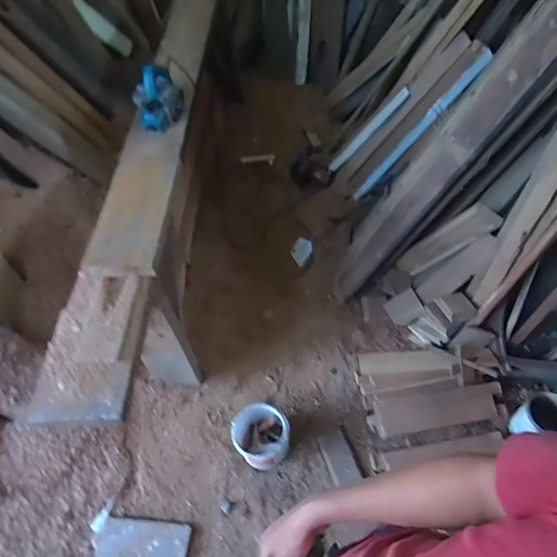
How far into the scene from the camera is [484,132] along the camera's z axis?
1247 millimetres

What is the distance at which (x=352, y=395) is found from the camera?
147.6 cm

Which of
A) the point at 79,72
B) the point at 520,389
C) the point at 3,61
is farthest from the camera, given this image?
the point at 79,72

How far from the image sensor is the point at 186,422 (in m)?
1.462

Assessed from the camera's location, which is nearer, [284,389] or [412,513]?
[412,513]

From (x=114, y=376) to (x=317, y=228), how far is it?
1397mm

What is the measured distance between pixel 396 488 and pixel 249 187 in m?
1.977

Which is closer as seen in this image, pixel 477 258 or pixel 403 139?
pixel 477 258

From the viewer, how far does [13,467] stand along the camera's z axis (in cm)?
135.1

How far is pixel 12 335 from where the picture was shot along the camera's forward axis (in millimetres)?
1414

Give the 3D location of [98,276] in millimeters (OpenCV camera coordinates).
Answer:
(-464, 2, 1086)

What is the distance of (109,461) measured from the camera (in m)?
1.386

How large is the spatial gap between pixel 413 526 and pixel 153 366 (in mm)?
1103

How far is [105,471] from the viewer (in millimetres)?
1370

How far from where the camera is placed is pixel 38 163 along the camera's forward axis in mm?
1783

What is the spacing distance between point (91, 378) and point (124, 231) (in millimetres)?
391

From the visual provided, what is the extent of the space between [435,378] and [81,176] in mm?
1756

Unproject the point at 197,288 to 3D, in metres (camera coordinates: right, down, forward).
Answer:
(-0.374, 0.055, 1.905)

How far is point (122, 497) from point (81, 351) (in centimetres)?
67.8

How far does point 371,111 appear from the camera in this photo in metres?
2.254

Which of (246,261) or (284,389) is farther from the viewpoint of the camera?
(246,261)

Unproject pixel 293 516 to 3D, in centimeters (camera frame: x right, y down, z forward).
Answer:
(2.2, 32.8, 50.6)

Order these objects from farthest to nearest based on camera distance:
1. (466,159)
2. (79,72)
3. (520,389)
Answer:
1. (79,72)
2. (520,389)
3. (466,159)
